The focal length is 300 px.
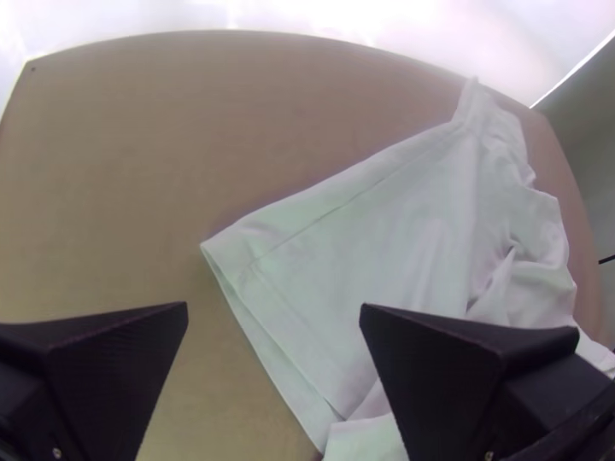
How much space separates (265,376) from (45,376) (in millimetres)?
194

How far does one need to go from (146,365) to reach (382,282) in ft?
0.729

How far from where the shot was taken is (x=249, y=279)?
22.2 cm

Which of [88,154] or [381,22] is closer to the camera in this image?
[88,154]

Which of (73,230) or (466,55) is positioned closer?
(73,230)

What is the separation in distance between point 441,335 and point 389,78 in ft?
1.308

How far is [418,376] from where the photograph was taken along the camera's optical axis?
0.216 ft

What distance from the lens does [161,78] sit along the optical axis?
258mm

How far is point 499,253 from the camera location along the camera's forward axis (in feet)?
1.061

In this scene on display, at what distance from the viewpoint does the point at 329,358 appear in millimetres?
222

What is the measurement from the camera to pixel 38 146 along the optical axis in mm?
192

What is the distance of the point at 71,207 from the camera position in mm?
191

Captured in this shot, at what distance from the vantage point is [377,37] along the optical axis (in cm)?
50.8

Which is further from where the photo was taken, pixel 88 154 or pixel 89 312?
pixel 88 154

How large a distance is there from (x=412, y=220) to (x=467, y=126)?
0.213 meters

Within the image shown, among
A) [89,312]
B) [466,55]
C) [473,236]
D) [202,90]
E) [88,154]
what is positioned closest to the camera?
[89,312]

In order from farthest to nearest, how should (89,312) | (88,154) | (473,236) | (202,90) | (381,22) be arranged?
(381,22) → (473,236) → (202,90) → (88,154) → (89,312)

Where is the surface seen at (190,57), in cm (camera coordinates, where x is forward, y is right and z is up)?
(27.7, -12.9, 20.1)

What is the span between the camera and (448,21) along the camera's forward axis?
1.800 feet

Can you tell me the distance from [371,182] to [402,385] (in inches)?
9.37

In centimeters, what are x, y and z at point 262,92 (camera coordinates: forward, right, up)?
(28.8, -4.5, 14.8)

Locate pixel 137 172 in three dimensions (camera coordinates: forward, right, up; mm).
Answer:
(221, -146, 52)

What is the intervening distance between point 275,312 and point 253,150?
14.6 centimetres
